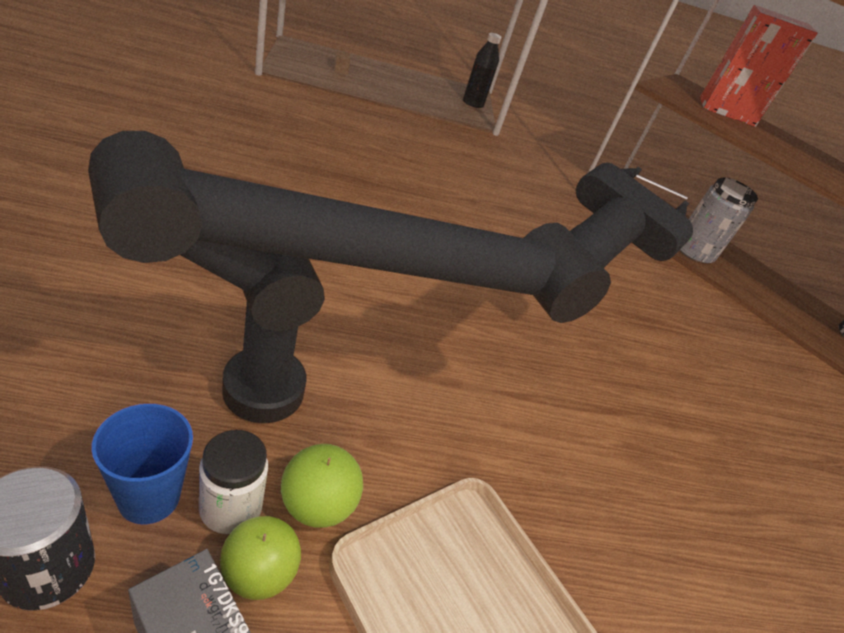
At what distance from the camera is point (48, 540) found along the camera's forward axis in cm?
44.7

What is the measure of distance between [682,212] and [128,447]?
0.669 metres

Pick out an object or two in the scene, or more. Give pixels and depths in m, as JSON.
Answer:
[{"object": "jar", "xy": [232, 480], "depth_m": 0.528}, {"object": "cup", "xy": [143, 455], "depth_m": 0.594}]

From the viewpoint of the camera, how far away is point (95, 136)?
101.2 cm

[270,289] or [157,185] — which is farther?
[270,289]

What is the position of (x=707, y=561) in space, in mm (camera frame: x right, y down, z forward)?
(337, 289, 710)

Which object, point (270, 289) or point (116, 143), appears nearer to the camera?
point (116, 143)

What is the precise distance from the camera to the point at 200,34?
4.618 ft

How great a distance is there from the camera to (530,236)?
0.627 m

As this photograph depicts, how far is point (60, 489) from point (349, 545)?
0.886 ft

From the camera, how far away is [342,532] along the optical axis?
2.045 ft

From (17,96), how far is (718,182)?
1.263 metres

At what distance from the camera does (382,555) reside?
24.15 inches

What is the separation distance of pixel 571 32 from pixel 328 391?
199.3cm

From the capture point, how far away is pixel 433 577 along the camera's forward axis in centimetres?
61.0

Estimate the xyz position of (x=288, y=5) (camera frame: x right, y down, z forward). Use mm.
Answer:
(-376, -873, 1690)

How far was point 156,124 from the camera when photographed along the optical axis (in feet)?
3.563

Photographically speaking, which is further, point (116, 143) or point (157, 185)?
point (116, 143)
